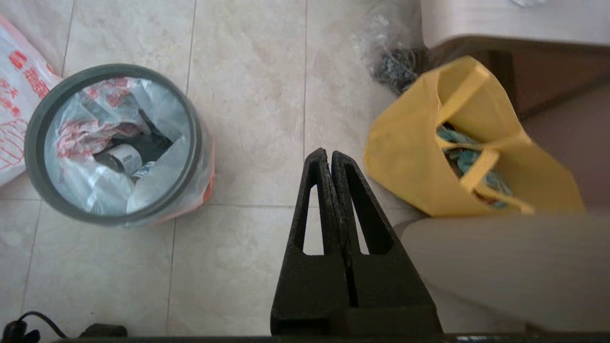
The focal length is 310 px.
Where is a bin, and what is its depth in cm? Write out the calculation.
Location: (43, 119)
Edge pixels: (107, 64), (127, 226)
Size in the image = √((127 − 107)² + (226 − 64)²) = 163 px
True size ≈ 26.2 cm
Depth = focal length × true size / size in the image = 310 × 26.2 / 163 = 49.8 cm
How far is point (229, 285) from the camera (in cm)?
71.9
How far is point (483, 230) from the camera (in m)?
0.44
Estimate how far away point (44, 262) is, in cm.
69.0
